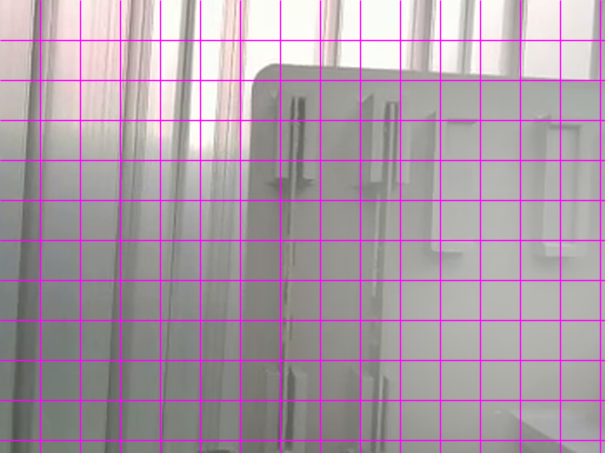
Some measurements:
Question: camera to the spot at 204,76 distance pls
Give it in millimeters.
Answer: Approximately 288 mm.

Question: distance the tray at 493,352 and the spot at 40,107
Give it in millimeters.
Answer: Approximately 216 mm.

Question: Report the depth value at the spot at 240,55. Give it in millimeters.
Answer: Approximately 290 mm.

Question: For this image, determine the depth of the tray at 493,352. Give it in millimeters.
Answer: Approximately 289 mm.

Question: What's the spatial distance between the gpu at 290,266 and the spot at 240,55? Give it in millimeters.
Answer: Approximately 92 mm.

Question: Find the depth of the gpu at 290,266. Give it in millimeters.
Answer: Approximately 274 mm.

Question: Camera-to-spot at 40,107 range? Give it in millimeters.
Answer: Approximately 279 mm.

